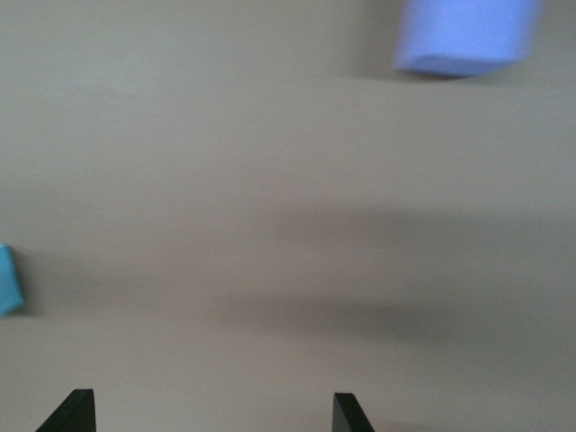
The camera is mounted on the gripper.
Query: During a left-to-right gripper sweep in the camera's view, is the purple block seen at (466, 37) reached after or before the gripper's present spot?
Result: after
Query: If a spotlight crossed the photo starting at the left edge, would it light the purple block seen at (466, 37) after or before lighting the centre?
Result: after
